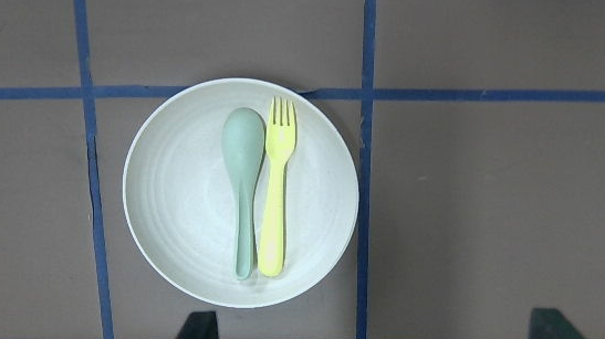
**Question:** Before grasping, the arm should get the plate at (177, 192) into the image centre. Should the camera yaw left or right?
**Answer:** Left

**Question:** Which border of the image, right or left, is nearer to the plate at (177, 192)?
**Answer:** Left

